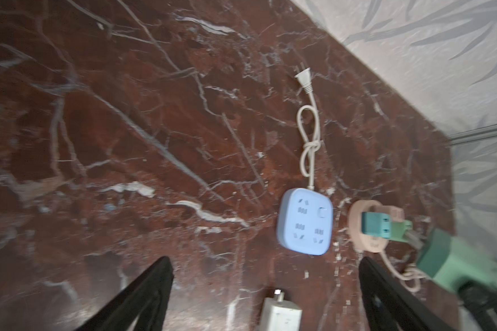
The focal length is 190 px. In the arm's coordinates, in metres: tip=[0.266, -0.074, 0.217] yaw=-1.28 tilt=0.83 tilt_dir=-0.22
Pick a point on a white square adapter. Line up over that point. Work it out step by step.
White square adapter: at (281, 312)
Going straight down, the gripper lands at: (198, 231)
Gap right in the image ≈ 0.119 m
Gap up in the image ≈ -0.110 m
Image right, in the arm's axes = (cos(yaw), sin(yaw)) = (cos(-1.28), sin(-1.28)) = (0.287, -0.958)
Image up, in the arm's axes = (-sin(yaw), cos(yaw)) = (0.958, 0.287)
Move = gap right * image right + gap up * image up = 0.119 * (0.287, -0.958) + (-0.110) * (0.958, 0.287) = (-0.071, -0.146) m
New position = tip + move = (0.266, -0.074) + (-0.071, -0.146) = (0.195, -0.220) m
Length of the move = sqrt((-0.071)^2 + (-0.146)^2) = 0.162 m
Lined up already (within 0.02 m)? 0.162 >= 0.02, so no
